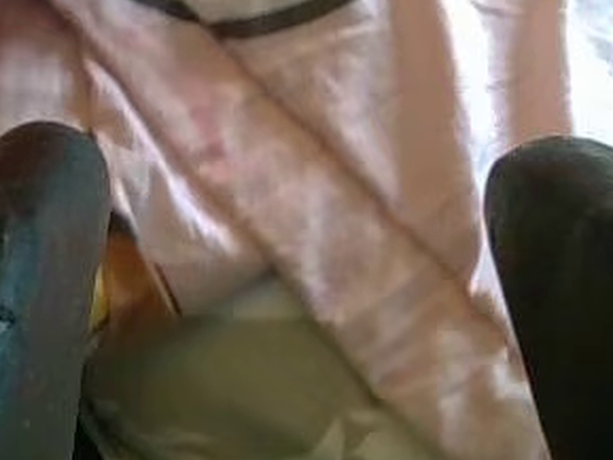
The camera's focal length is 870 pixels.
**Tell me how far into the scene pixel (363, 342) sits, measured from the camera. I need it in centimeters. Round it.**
37

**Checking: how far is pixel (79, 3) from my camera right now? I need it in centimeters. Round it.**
37

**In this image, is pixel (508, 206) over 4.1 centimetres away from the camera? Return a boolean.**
True

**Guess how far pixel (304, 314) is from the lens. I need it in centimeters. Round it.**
38

